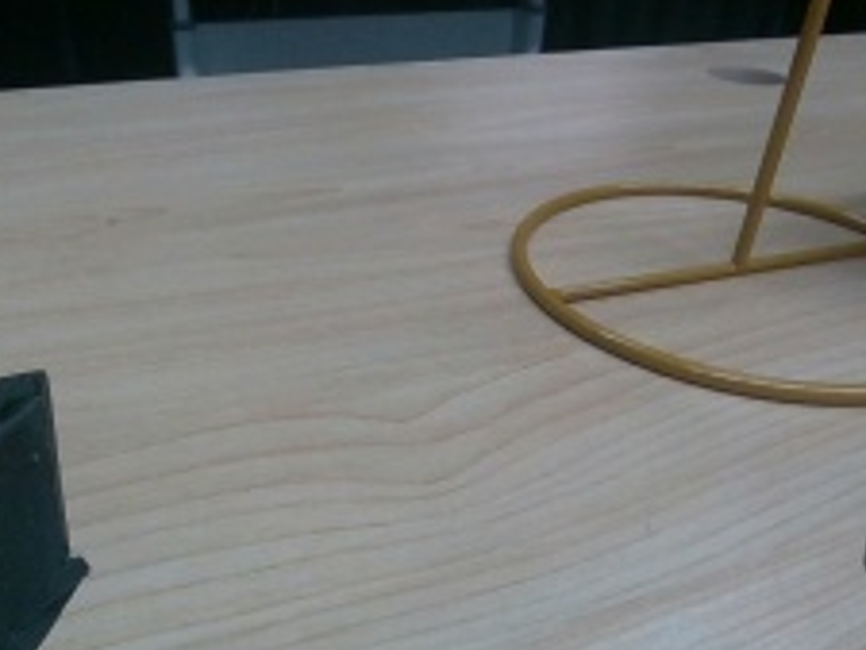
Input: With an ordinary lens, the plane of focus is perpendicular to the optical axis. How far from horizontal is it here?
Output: approx. 60°
